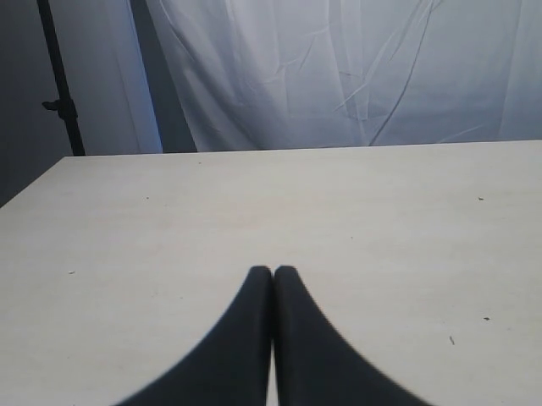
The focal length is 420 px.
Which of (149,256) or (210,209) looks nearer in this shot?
(149,256)

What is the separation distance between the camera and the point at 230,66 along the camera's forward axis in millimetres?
829

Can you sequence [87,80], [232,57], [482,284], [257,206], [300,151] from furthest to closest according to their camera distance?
[87,80] > [232,57] > [300,151] > [257,206] > [482,284]

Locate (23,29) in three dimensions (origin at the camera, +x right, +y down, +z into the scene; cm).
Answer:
(-47.9, -30.1, 81.9)

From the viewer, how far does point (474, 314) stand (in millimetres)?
358

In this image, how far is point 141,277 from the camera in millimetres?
429

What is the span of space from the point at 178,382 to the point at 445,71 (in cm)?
81.6

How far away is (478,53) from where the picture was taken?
74.7cm

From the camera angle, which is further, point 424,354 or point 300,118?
point 300,118

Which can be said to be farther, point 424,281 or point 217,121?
point 217,121

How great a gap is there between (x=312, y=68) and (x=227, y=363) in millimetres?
768

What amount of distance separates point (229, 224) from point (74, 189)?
0.881 ft

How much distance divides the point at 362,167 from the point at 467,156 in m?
0.16

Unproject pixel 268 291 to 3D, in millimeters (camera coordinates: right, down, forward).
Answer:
(0, 25, 98)

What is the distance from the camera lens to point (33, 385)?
32.5 cm

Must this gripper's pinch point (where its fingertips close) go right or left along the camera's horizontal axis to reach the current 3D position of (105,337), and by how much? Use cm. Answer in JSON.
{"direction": "left", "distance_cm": 14.3}

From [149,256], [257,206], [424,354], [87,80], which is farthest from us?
[87,80]

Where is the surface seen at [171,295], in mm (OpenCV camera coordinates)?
(-95, 108, 403)

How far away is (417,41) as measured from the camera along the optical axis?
29.49 inches

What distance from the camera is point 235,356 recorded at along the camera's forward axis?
2.84 inches

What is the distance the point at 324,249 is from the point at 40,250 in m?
0.32

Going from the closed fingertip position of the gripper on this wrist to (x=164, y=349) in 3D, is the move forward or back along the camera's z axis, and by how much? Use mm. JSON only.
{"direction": "forward", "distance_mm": 227}

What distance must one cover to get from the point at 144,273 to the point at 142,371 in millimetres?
122

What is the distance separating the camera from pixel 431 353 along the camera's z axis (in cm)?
32.7

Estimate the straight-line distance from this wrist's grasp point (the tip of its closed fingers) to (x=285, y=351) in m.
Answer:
0.04

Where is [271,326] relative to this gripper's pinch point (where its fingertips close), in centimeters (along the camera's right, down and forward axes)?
(-0.1, 0.0, -2.8)

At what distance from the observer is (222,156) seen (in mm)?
693
